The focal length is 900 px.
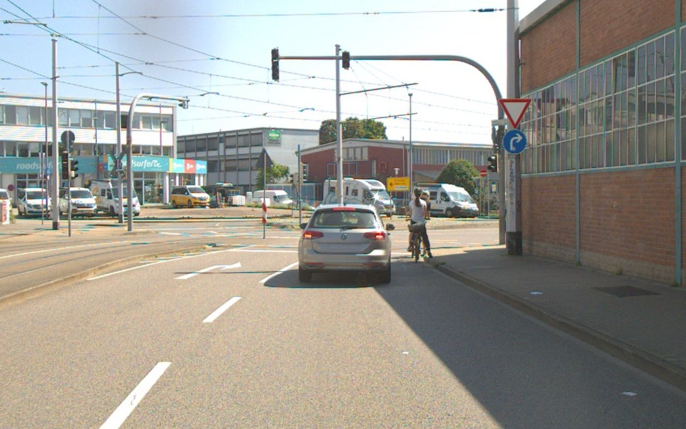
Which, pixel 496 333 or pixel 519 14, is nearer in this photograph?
pixel 496 333

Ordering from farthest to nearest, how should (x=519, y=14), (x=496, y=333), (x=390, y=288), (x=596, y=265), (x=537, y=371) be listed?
(x=519, y=14) > (x=596, y=265) > (x=390, y=288) > (x=496, y=333) > (x=537, y=371)

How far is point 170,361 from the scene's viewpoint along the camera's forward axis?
8.72m

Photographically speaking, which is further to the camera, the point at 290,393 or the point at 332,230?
the point at 332,230

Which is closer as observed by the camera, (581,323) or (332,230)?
(581,323)

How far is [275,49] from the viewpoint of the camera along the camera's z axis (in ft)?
110

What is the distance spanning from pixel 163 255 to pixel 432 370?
1842cm

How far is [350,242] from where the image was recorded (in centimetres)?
1674

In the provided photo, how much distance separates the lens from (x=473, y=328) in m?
11.1

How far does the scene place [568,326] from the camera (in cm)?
1117

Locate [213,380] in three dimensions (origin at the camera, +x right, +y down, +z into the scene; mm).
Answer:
(-1129, 1375, 7808)

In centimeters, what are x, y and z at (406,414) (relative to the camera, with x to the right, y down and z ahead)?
(46, 138, 659)

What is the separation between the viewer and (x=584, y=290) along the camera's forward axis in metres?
13.9

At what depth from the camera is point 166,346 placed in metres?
9.54

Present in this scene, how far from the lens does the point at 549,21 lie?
21132 millimetres

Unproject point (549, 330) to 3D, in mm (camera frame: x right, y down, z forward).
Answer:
(2502, 1339, 11007)

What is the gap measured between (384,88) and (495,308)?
122 ft

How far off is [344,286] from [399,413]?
33.4 feet

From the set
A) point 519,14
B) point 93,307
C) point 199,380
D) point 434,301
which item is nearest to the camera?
point 199,380

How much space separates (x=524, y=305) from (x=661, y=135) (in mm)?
3599

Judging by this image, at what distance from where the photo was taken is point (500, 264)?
20213 mm

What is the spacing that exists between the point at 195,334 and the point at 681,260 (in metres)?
7.72

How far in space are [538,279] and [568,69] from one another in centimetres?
535
